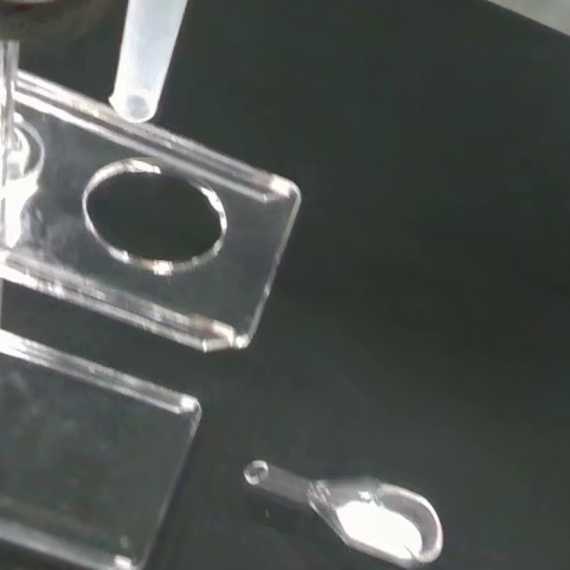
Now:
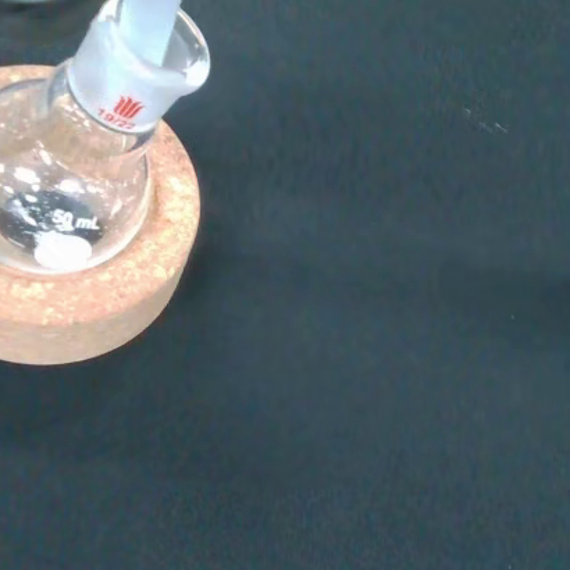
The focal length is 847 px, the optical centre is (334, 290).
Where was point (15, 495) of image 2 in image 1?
out of view
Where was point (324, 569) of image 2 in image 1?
out of view
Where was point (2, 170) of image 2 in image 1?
out of view
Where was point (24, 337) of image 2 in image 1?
out of view
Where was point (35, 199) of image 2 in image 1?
out of view
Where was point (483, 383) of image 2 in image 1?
out of view
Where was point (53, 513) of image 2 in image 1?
out of view
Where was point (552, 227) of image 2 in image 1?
out of view
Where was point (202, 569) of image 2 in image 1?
out of view
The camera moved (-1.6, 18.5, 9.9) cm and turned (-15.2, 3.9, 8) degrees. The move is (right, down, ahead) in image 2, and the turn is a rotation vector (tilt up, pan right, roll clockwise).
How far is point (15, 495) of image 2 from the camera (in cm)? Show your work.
In image 1: out of view, so can't triangulate
Depth: about 21.6 cm
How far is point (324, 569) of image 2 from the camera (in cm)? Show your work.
In image 1: out of view, so can't triangulate
Depth: about 23.3 cm
